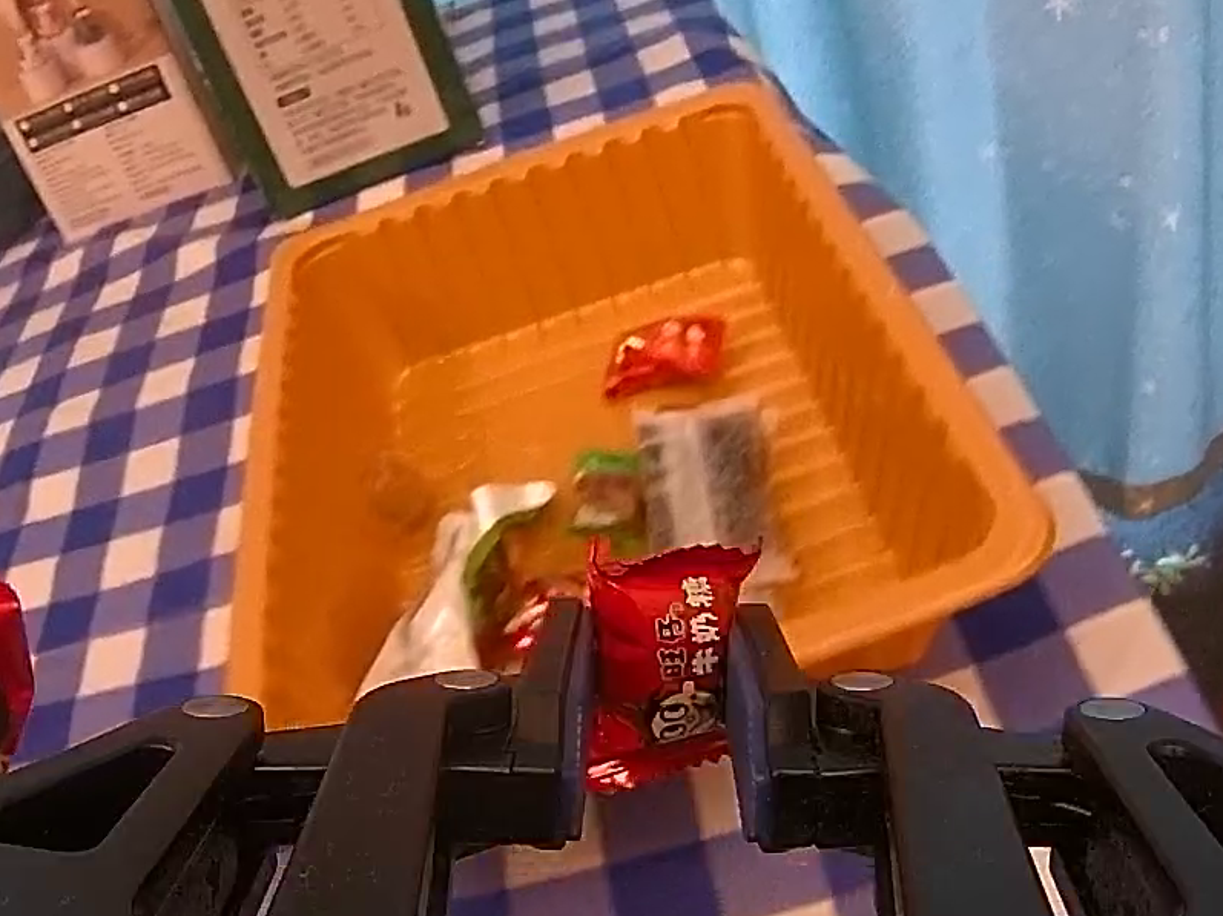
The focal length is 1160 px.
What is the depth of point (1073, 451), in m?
1.166
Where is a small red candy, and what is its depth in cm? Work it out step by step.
Location: (663, 612)
Edge pixels: (670, 773), (673, 550)
Size in the image = sqrt((673 - 670)**2 + (773 - 550)**2) = 223 px
Actual size ~ 2.8 cm
Depth = focal length * actual size / size in the image = 1160 * 2.8 / 223 = 14.6 cm
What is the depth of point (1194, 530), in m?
1.179
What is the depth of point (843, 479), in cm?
37.3
